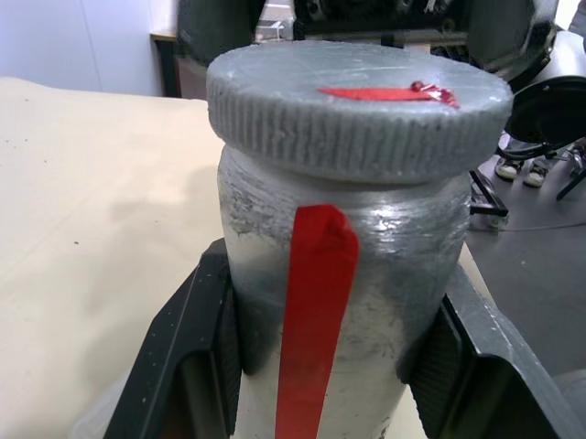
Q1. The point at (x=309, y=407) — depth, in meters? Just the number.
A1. 0.070

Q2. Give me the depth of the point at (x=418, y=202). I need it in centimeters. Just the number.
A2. 5.5

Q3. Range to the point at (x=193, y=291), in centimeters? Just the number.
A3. 6.8

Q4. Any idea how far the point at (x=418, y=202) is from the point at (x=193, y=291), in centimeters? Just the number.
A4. 4.3

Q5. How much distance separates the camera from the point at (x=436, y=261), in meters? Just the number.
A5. 0.059

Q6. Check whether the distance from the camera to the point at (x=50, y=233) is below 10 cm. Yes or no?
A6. No.

